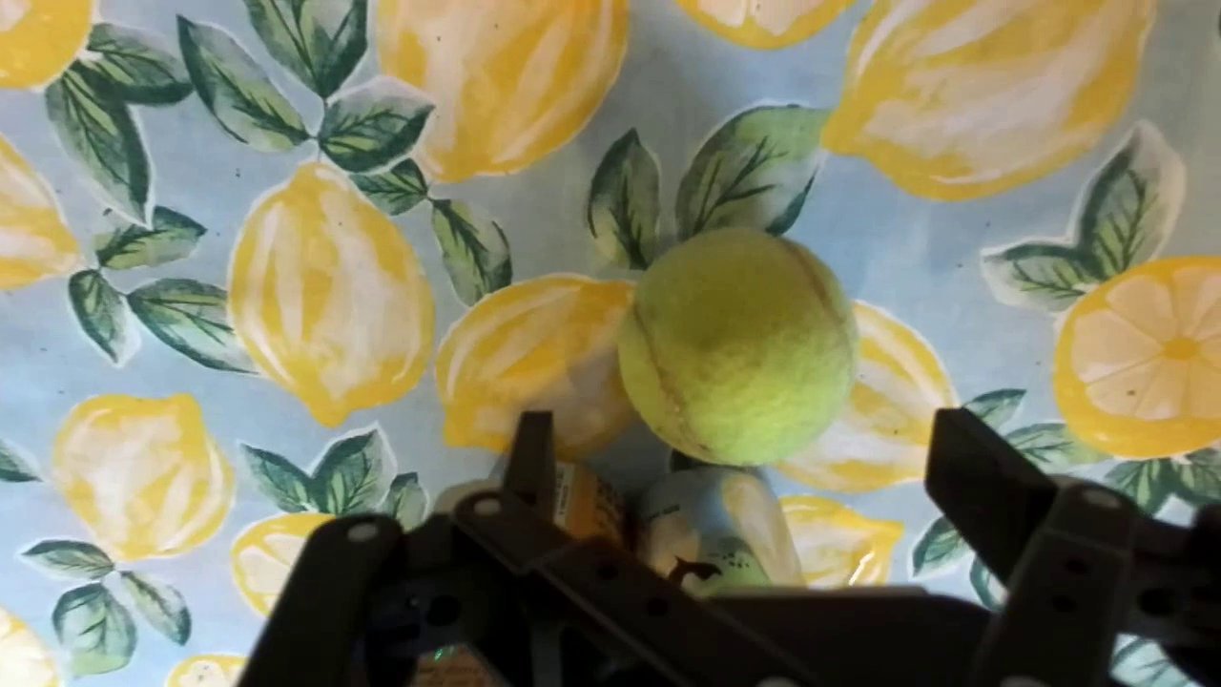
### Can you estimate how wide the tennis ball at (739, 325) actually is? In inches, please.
2.3 in.

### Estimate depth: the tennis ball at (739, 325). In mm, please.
164 mm.

